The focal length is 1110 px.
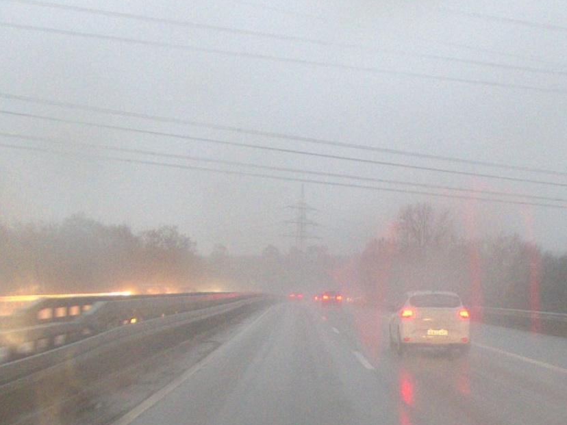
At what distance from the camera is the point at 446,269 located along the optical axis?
986 inches

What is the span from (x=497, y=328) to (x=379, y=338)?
2.69 meters

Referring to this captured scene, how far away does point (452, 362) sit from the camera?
24.8 m

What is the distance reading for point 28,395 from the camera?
13246 mm

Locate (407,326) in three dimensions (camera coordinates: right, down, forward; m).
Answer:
(2.84, 2.50, 25.05)

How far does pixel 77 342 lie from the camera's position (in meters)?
16.3

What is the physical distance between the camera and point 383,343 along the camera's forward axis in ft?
82.3

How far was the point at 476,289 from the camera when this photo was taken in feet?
82.0

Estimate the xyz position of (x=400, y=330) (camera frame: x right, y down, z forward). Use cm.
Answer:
(267, 256, 2492)

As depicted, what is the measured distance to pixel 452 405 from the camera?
81.2 feet

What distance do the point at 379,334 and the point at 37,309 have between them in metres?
8.93

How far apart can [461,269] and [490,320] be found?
1.34 metres

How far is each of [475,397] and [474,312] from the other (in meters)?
1.85

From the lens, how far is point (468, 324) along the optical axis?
24891 mm

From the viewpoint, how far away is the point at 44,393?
13761 mm

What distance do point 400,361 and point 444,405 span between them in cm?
136

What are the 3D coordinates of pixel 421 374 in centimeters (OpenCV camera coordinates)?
(313, 351, 2479)
